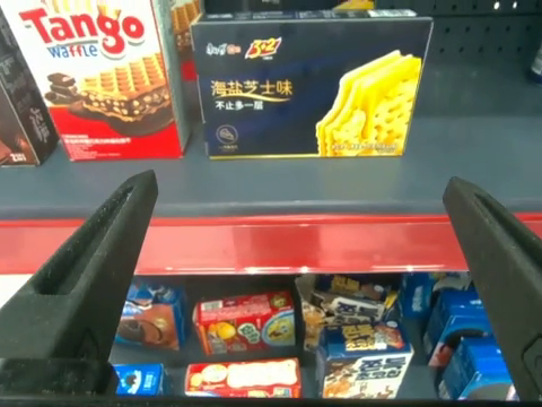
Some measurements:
- What's the distance from my viewpoint to pixel (203, 336)?
- 55.6 centimetres
- Along the viewing direction, how far away is the cracker box at pixel (312, 84)?
- 26.6 centimetres
- Judging from the image, how far is the cracker box at pixel (312, 84) from pixel (203, 336)?
- 42.9 centimetres
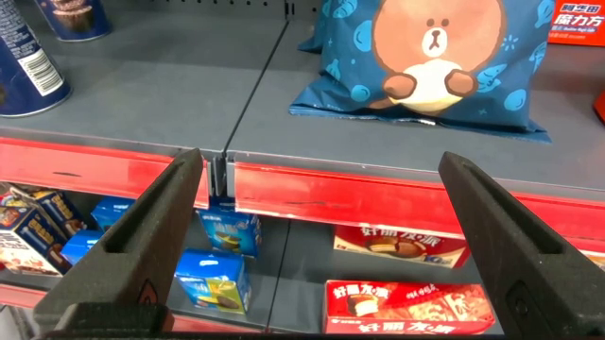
- What's the distance from my viewpoint to the bear chip bag at pixel (430, 57)?
- 21.9 centimetres
- Along the viewing direction, how far away is pixel (112, 55)?
- 37.7 centimetres
- Judging from the image, how far is the bear chip bag at pixel (430, 57) from pixel (296, 155)?
- 11.9 centimetres
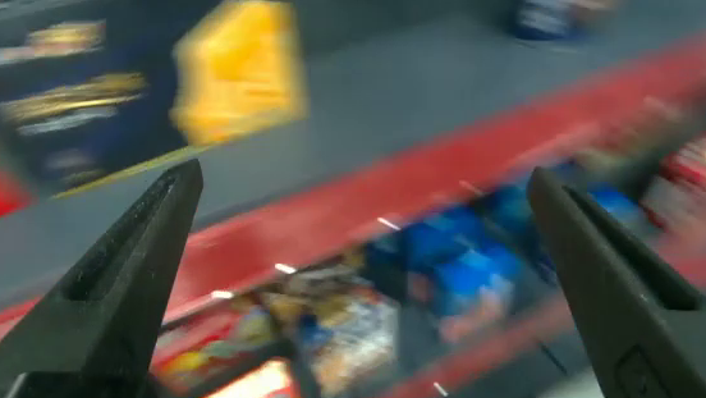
- What's the distance from my viewpoint to the red edge strip at pixel (344, 210)?
- 24.0 centimetres
- Along the viewing direction, how far away is pixel (168, 106)?
- 23.8 centimetres
- Judging from the image, how far is the red edge strip at pixel (344, 210) from pixel (532, 55)?
- 20.8 centimetres
